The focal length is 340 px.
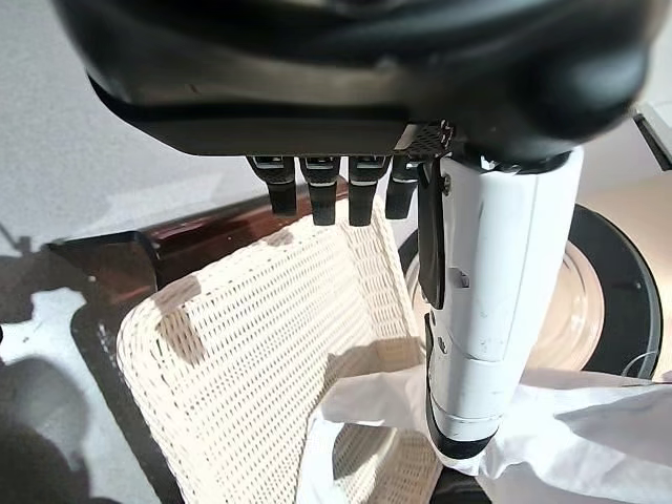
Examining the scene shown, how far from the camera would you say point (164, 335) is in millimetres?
261

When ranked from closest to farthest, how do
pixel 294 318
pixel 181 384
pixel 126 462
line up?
pixel 181 384 → pixel 294 318 → pixel 126 462

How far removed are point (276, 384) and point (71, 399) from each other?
1.245 feet

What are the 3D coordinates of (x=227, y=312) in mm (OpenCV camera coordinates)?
(-106, 59, 310)

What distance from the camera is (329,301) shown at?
1.432ft

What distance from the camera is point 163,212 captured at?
2.102 feet

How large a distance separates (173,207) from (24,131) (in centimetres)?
23.3

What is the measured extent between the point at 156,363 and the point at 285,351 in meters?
0.137

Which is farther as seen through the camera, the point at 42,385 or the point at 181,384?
the point at 42,385

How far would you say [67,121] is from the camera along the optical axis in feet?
1.836

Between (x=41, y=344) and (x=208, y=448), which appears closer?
(x=208, y=448)

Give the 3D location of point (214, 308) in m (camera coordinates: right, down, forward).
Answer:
(-0.114, 0.053, 0.299)

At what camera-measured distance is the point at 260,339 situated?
0.340 meters

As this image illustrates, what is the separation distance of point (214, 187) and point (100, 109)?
0.228 m

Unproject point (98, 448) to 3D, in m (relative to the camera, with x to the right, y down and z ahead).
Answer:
(-0.372, 0.303, 0.515)

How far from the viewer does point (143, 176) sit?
2.058ft

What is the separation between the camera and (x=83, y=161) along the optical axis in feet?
1.858

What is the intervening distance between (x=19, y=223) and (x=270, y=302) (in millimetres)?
433

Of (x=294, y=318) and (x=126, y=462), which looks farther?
(x=126, y=462)

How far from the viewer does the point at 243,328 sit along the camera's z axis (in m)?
0.325

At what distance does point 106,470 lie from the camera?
518mm

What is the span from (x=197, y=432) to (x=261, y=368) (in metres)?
0.077

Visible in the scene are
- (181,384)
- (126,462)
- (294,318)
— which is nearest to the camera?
(181,384)
